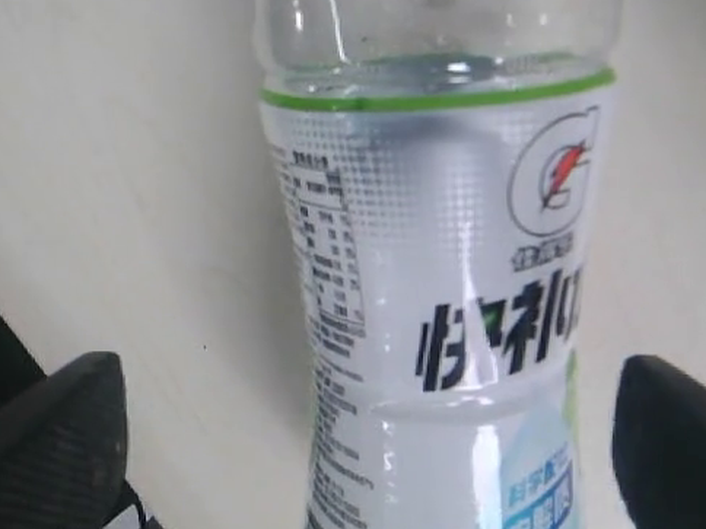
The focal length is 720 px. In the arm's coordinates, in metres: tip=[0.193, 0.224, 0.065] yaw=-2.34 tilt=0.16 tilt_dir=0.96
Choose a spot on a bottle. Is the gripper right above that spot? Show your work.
Bottle: pixel (438, 24)
Spot straight below the gripper: (388, 363)
Error right in the picture: about 0.002 m
Error up in the picture: about 0.053 m
Picture right, in the arm's axes = (cos(yaw), sin(yaw)) = (cos(-2.34), sin(-2.34)) = (-0.696, -0.718)
Picture up, in the arm's axes = (-sin(yaw), cos(yaw)) = (0.718, -0.696)
Move = error right * picture right + error up * picture up = 0.002 * (-0.696, -0.718) + 0.053 * (0.718, -0.696) = (0.037, -0.038) m
Target = tip + move = (0.193, 0.224) + (0.037, -0.038) = (0.230, 0.186) m
Distance to move = sqrt(0.037^2 + (-0.038)^2) = 0.053 m
Lined up (within 0.02 m)? 0.053 >= 0.02, so no
